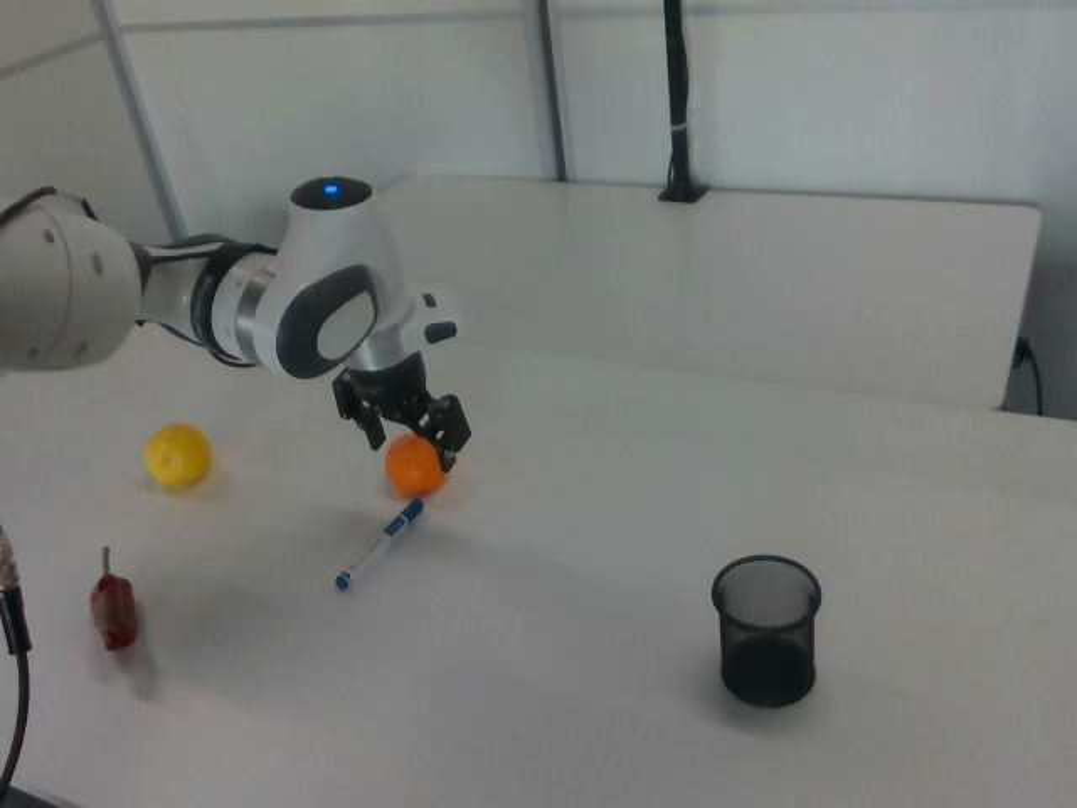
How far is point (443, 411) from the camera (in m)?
1.024
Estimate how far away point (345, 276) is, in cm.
86.5
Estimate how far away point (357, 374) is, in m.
0.995
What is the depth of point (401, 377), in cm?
100.0
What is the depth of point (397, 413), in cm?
104.3
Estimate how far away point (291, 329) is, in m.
0.835
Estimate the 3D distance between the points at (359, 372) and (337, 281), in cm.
15.2
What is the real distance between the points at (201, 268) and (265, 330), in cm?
9.2
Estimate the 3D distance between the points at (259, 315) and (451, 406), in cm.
25.1
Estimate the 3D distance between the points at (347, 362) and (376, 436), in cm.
16.9
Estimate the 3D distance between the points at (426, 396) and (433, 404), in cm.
1.6
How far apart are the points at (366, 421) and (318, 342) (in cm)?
25.7
